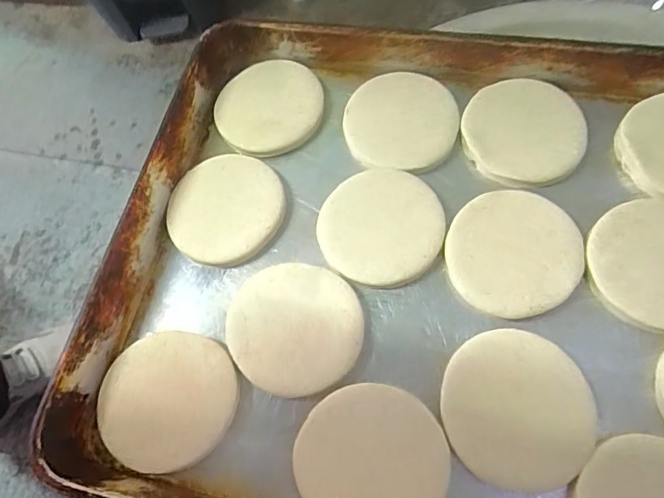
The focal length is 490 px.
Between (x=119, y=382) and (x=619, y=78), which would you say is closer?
(x=119, y=382)

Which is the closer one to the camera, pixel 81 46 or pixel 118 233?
pixel 118 233

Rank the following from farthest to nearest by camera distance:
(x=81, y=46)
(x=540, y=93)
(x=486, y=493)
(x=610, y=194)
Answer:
(x=81, y=46) → (x=540, y=93) → (x=610, y=194) → (x=486, y=493)

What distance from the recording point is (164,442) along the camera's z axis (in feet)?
1.11

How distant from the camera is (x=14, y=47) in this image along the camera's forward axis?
1.37 metres

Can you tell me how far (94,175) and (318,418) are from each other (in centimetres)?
98.2

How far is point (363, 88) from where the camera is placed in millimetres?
465

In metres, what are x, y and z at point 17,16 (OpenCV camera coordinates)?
(-0.909, -0.671, 1.417)

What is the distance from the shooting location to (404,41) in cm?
45.1

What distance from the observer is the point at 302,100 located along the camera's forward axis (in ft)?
1.50

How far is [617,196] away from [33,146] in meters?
1.25

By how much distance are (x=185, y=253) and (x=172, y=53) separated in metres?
1.10

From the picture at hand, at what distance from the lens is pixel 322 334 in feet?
1.18

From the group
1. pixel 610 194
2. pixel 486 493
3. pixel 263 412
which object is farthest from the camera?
pixel 610 194

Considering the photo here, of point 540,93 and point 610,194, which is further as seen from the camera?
point 540,93

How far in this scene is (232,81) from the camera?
473mm

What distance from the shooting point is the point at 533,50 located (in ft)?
1.44

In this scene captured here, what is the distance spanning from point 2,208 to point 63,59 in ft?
1.51

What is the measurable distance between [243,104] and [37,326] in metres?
0.74

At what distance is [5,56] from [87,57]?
26.1cm

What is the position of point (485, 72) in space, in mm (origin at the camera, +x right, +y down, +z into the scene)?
(143, -164, 457)

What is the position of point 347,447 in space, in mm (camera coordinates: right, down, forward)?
(10, 134, 330)

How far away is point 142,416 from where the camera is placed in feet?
1.13
